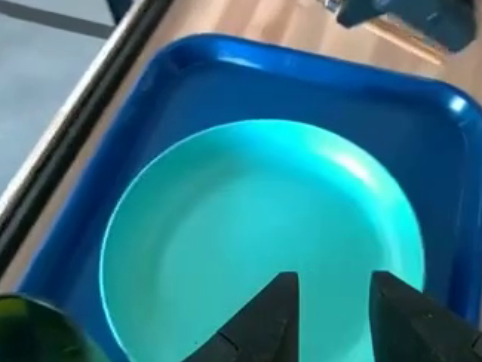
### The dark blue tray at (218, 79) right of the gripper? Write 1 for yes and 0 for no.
0

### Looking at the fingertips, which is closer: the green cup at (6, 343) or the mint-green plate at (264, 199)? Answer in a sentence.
I'd say the green cup.

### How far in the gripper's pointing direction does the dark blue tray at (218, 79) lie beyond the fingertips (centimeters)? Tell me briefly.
About 43.6 centimetres.

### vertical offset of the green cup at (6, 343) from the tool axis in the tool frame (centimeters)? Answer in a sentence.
In the end effector's frame, the vertical correction needed to align with the green cup at (6, 343) is 9.8 centimetres down.

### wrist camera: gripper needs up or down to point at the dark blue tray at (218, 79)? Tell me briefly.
Looks like up.

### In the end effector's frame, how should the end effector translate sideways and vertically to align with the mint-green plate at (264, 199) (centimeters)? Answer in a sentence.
Shift 3.9 centimetres to the left and 8.2 centimetres down.

